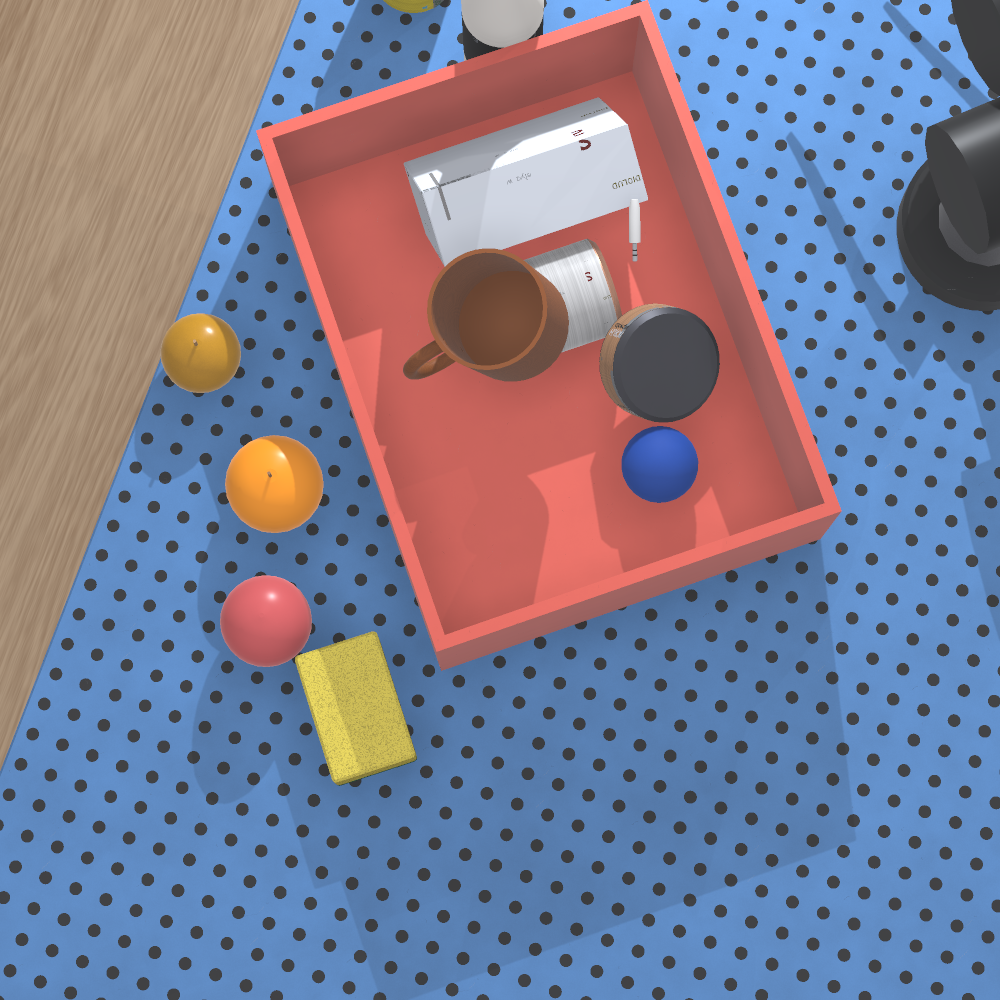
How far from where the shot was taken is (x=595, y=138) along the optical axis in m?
1.79

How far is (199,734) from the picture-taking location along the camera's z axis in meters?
1.83

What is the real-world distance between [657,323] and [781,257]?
147mm

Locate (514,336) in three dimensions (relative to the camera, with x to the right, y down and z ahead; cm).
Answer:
(1.0, -11.8, 179.8)

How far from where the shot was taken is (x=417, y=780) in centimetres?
182.5

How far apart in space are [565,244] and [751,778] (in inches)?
16.83

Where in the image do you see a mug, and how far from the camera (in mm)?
(492,319), 1801 mm

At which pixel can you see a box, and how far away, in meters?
(526, 180), 1.794 meters

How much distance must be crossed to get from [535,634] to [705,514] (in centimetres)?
15.9

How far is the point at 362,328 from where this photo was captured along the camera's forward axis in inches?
74.12

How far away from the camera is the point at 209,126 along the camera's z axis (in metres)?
2.80

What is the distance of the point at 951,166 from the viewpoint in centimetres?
171.4

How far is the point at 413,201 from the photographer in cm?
190.0

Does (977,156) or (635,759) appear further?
(635,759)

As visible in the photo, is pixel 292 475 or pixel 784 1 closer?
pixel 292 475

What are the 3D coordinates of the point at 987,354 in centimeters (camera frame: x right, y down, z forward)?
(36.9, -11.0, 188.0)

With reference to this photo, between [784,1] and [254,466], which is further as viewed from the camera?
[784,1]

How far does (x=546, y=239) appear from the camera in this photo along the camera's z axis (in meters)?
1.89

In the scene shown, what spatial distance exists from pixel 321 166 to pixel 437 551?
0.31 m
